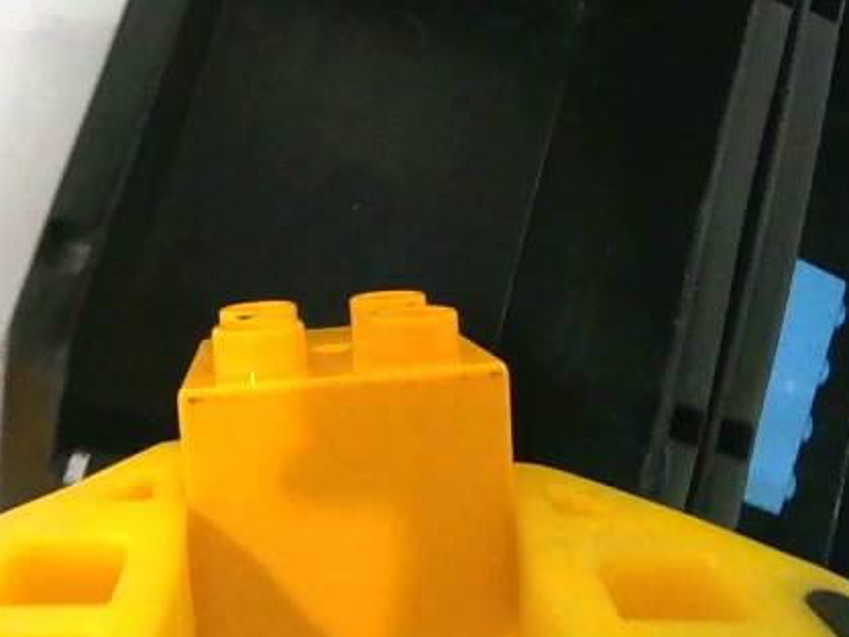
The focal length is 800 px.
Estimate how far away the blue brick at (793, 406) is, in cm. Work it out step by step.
True size ≈ 6.3 cm
Endpoints: (769, 511), (825, 271)
Apparent size = √((825 − 769)² + (511 − 271)²) = 246 px
Distance = focal length × true size / apparent size = 800 × 6.3 / 246 = 20.5 cm
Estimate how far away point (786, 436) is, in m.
0.201
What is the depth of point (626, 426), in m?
0.157
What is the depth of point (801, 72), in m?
0.158
